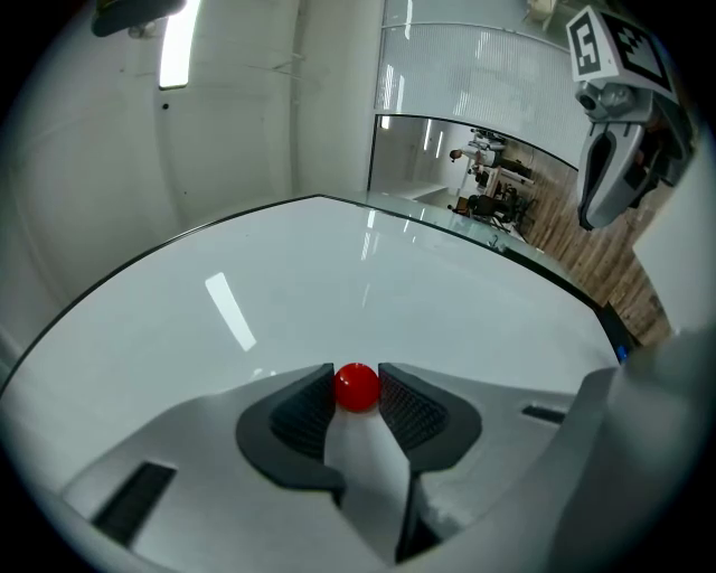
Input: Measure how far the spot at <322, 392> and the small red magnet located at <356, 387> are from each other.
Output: Around 22 mm.
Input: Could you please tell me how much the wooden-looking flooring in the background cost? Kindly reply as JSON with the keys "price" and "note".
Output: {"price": null, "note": "The cost of the flooring can't be determined from the photo."}
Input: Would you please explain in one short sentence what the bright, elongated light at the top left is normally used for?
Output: It is normally used to light up a room.
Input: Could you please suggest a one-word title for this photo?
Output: Grasp
